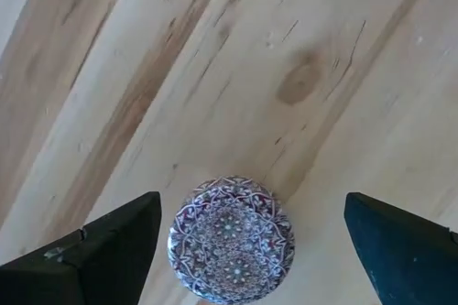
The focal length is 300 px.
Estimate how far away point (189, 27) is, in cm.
16.1
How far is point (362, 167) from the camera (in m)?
0.173
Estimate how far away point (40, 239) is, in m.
0.188
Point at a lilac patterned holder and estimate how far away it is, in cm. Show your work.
Position in the image: (231, 240)
Edge pixels: (190, 291), (272, 196)
Apparent size = sqrt((272 - 190)^2 + (291 - 196)^2) = 125 px
Real size: about 6.2 cm
Depth = focal length * real size / apparent size = 300 * 6.2 / 125 = 14.9 cm
